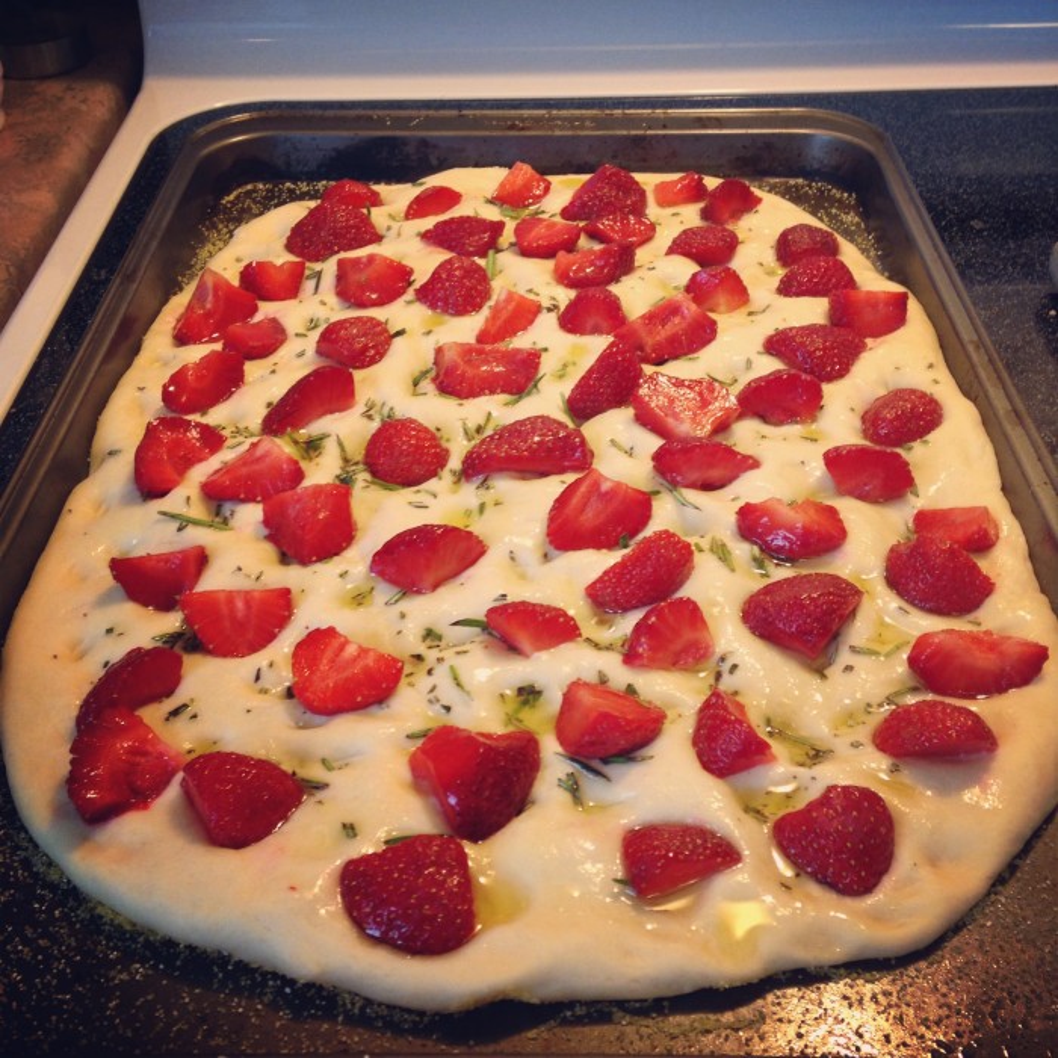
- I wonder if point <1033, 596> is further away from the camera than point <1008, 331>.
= No
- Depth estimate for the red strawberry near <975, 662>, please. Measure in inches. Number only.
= 15.9
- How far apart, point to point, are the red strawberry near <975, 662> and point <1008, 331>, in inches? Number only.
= 6.3
